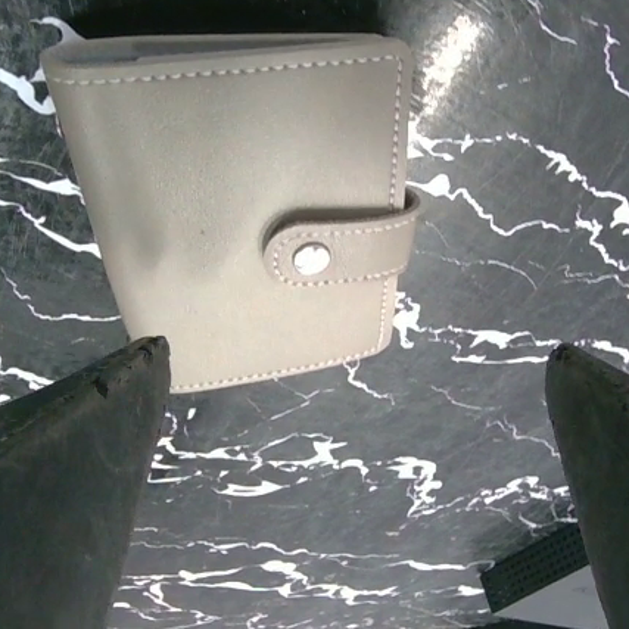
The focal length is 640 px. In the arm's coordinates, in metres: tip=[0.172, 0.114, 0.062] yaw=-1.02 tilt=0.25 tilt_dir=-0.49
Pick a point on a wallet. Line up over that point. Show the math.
Wallet: at (234, 131)
Going straight down, the gripper lands at: (331, 275)
Offset right in the picture ≈ -0.020 m
Offset up in the picture ≈ 0.043 m
Picture right, in the arm's axes = (cos(yaw), sin(yaw)) = (cos(-1.02), sin(-1.02)) = (0.523, -0.852)
Picture up, in the arm's axes = (-sin(yaw), cos(yaw)) = (0.852, 0.523)
Move = offset right × picture right + offset up × picture up = -0.020 × (0.523, -0.852) + 0.043 × (0.852, 0.523) = (0.026, 0.040) m
Target = tip + move = (0.172, 0.114) + (0.026, 0.040) = (0.198, 0.154) m
Length of the move = √(0.026² + 0.040²) = 0.048 m
Already lined up (within 0.02 m)? 0.048 ≥ 0.02, so no
